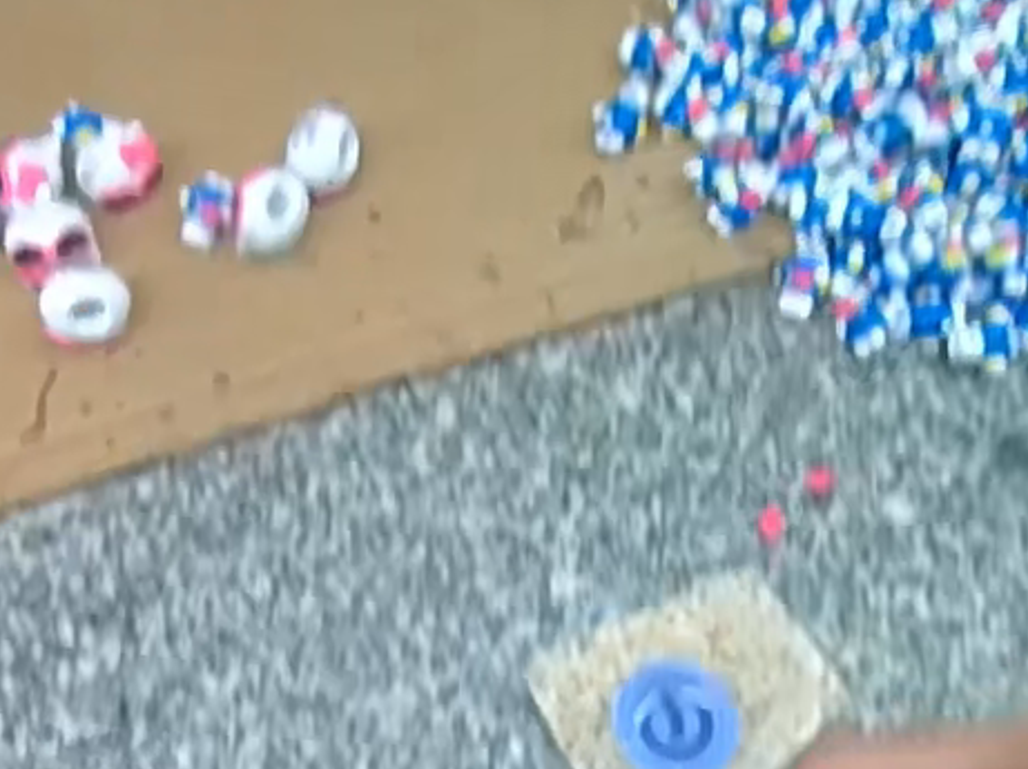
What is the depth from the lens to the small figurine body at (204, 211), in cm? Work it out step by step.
Edges: (207, 170), (207, 251)
Physical size across the line of sight ~ 2.5 cm
Size in the image = 251 - 170 = 81 px
Focal length ~ 1300 px
Distance = focal length * physical size / size in the image = 1300 * 2.5 / 81 = 40.1 cm
